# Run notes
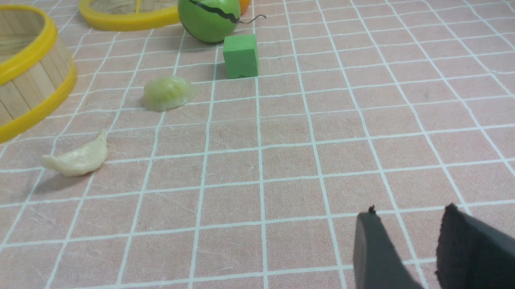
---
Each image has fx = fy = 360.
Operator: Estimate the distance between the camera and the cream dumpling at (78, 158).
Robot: Relative to the camera, the cream dumpling at (78, 158) sits at a depth of 307 mm.
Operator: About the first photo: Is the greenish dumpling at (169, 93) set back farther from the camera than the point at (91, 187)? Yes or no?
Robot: yes
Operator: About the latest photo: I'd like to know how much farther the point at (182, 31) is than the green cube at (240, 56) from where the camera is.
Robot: Measured from the camera, the point at (182, 31) sits behind the green cube at (240, 56) by 115 mm.
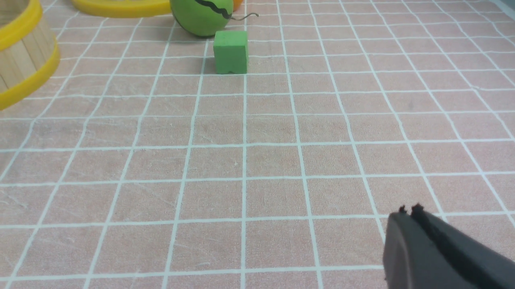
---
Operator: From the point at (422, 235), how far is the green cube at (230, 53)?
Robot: As the crow flies, the point at (422, 235) to the green cube at (230, 53) is 329 mm.
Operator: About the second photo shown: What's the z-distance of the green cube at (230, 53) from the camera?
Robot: The z-distance from the camera to the green cube at (230, 53) is 387 mm.
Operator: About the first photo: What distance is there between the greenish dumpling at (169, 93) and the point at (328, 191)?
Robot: From the greenish dumpling at (169, 93) to the point at (328, 191) it is 195 mm.
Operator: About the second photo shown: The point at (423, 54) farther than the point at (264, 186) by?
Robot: Along the optical axis, the point at (423, 54) lies beyond the point at (264, 186) by 151 mm.
